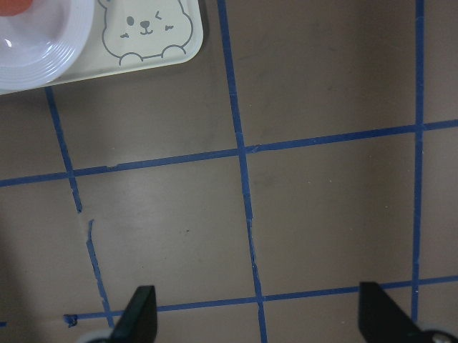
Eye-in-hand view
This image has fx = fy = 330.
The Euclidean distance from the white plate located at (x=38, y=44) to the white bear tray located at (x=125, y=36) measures 0.12 m.
